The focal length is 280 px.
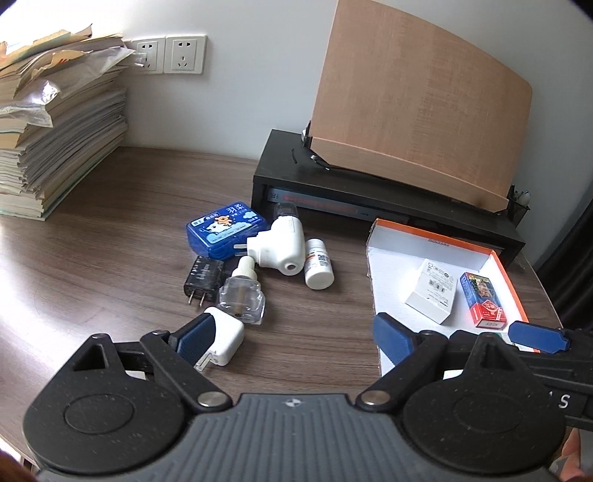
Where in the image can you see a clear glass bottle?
(242,296)

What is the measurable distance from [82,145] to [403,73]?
546mm

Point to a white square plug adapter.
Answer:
(222,339)

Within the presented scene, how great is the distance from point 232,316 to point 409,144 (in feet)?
1.14

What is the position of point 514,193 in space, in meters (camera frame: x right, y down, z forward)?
(0.497, -0.133, 0.467)

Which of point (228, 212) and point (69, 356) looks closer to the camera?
point (69, 356)

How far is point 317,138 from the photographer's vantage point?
364 mm

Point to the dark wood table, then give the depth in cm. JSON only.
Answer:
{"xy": [111, 237], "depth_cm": 31.7}

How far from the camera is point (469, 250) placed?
384 millimetres

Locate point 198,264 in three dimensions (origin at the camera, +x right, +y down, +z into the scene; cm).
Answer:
(-10.6, 1.2, 28.9)

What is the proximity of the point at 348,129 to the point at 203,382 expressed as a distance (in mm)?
384

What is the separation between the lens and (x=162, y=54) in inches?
15.25

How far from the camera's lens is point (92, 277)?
0.873ft

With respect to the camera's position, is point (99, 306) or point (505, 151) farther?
point (505, 151)

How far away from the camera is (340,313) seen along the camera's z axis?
305mm

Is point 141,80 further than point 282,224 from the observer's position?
Yes

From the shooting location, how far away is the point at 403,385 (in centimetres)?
6.5

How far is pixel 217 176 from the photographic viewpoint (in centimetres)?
47.0

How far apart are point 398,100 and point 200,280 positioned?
36.4 centimetres

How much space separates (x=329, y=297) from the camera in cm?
31.8
